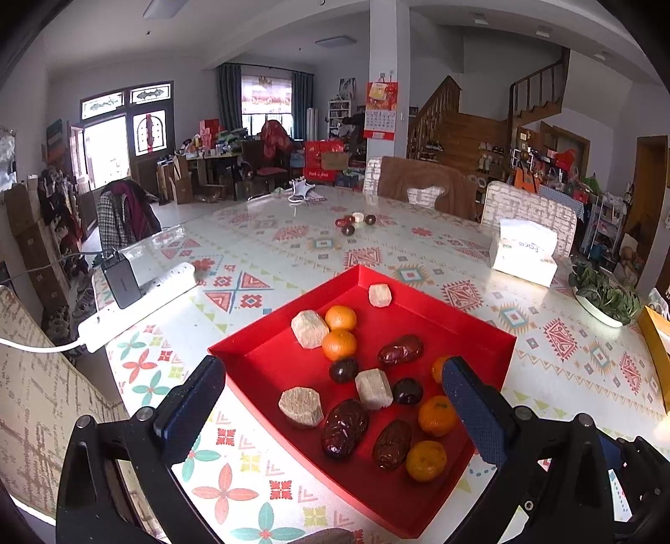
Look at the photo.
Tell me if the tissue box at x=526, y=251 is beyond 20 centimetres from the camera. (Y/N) Y.
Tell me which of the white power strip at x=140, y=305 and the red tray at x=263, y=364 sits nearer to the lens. red tray
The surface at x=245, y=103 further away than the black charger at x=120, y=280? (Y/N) Y.
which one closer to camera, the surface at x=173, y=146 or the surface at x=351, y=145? surface at x=351, y=145
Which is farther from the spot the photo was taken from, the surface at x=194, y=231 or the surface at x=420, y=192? surface at x=420, y=192
